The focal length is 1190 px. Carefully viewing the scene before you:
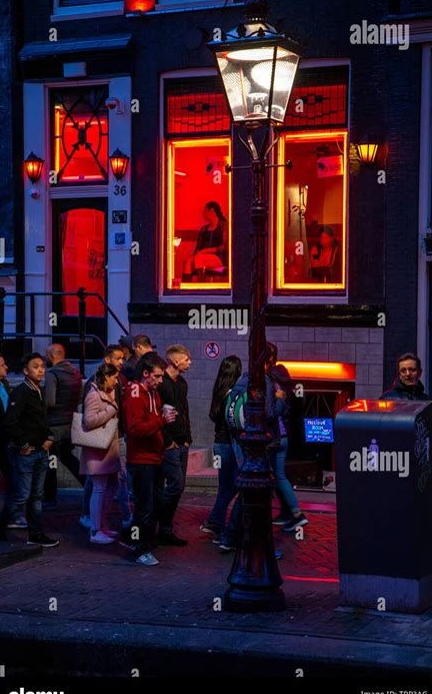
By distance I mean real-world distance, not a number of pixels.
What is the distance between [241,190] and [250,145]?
7172 millimetres

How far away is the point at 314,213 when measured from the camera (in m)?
16.3

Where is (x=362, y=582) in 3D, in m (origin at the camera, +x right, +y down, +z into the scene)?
(1.10, 1.76, 8.87)

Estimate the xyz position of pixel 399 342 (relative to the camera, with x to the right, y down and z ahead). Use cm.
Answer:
(237, -5, 1529)

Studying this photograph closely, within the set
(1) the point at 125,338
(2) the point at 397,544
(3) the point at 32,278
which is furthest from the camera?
(3) the point at 32,278

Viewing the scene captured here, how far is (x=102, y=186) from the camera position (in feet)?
57.8

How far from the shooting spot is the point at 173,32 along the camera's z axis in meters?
16.8

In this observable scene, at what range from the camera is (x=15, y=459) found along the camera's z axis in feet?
36.9

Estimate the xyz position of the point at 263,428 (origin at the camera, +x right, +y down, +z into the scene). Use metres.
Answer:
(0.37, 0.62, 9.12)

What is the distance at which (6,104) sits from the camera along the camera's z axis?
17938mm

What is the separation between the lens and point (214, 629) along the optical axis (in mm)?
8518

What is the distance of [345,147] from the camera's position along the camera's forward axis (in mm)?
15884

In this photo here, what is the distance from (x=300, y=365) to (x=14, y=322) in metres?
4.69

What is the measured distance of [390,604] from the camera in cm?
883

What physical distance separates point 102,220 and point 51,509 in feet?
18.9

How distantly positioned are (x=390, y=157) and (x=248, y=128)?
631cm

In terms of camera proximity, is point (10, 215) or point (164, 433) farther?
point (10, 215)

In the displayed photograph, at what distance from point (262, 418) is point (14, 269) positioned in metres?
9.67

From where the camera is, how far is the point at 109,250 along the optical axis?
56.9 ft

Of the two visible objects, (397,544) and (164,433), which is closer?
(397,544)

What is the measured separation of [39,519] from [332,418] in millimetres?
5233

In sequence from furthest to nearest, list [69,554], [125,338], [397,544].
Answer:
[125,338]
[69,554]
[397,544]
